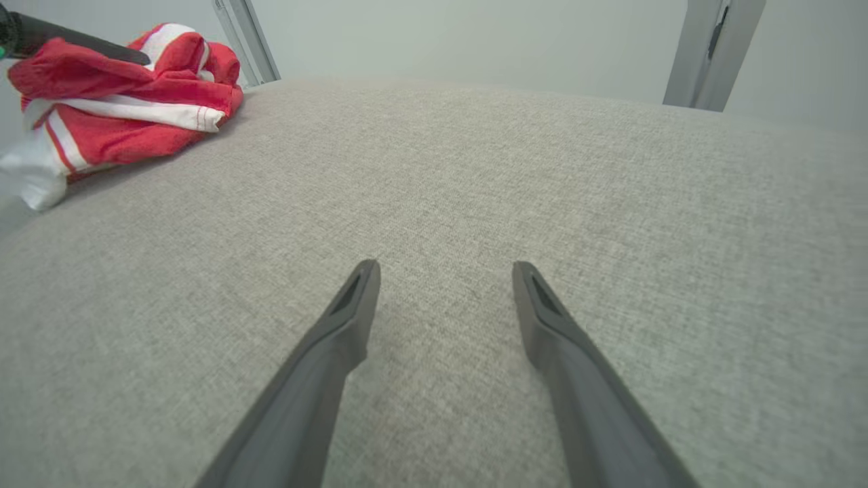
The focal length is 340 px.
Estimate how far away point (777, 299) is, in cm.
9.4
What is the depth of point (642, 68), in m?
0.454
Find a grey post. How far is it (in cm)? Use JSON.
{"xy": [711, 51], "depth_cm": 40.1}
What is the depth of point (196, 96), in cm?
26.3
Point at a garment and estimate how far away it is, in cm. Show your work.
Position in the image: (116, 102)
Edge pixels: (84, 46), (135, 162)
Span in pixels = sqrt((135 - 84)**2 + (162 - 46)**2) = 127 px
Real span ~ 8.2 cm
Distance from the camera = focal length * real span / span in pixels = 340 * 8.2 / 127 = 22.0 cm
